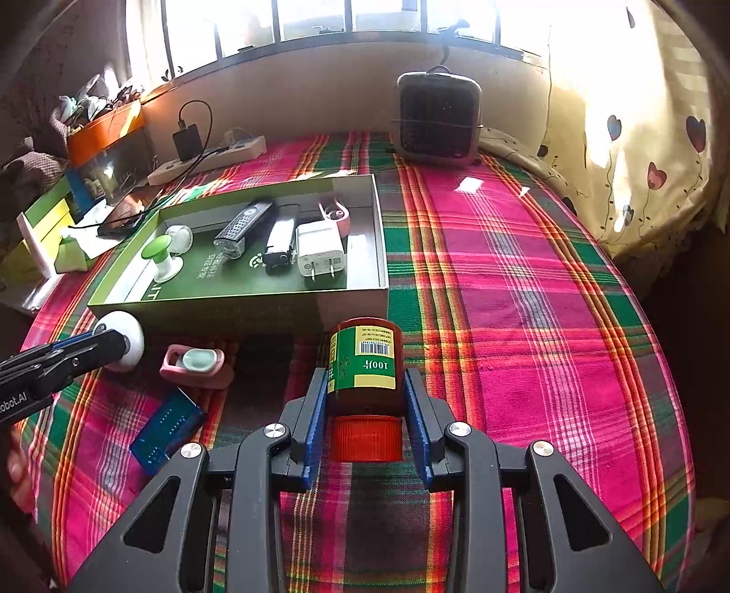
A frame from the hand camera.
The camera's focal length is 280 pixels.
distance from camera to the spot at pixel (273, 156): 412 millimeters
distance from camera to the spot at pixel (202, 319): 158 millimeters
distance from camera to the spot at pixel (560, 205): 284 millimeters
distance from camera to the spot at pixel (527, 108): 379 millimeters
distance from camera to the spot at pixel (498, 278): 195 millimeters
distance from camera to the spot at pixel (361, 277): 199 millimeters
